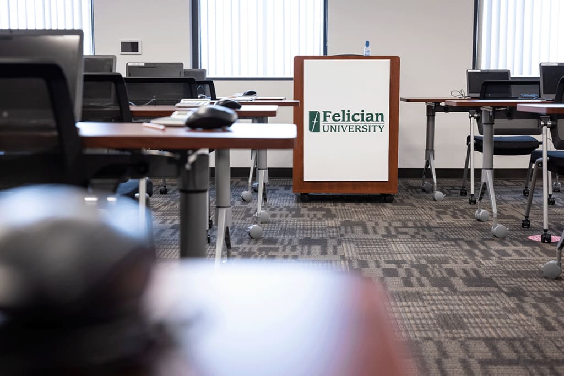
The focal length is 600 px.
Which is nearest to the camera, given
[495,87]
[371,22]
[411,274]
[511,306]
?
[511,306]

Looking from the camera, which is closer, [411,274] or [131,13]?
[411,274]

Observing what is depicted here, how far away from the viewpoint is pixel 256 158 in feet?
16.4

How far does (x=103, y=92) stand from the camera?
2613 mm

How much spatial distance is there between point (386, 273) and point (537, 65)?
4.33 meters

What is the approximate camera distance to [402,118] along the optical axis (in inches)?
244

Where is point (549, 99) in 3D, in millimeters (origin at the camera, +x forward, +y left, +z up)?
(4340, -1949, 642)

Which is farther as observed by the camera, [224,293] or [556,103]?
[556,103]

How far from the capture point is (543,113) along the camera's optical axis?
288cm

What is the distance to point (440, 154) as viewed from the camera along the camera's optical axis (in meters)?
6.22

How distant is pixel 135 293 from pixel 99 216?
0.40 ft

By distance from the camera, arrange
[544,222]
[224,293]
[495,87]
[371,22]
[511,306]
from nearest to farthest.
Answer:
[224,293]
[511,306]
[544,222]
[495,87]
[371,22]

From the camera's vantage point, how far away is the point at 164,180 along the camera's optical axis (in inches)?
213

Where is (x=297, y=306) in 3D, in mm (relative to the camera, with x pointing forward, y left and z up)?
(446, -12, -89)

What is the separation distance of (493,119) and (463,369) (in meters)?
2.35

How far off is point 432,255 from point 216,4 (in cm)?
409

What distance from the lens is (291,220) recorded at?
13.5 ft

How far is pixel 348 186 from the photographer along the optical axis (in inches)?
187

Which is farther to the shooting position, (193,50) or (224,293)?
(193,50)

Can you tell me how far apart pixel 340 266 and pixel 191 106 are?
1.10m

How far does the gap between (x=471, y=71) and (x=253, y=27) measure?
2.29m

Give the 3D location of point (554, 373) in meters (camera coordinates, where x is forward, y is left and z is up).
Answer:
(1.76, -0.81, -0.55)

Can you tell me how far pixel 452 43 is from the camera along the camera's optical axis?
20.0 ft
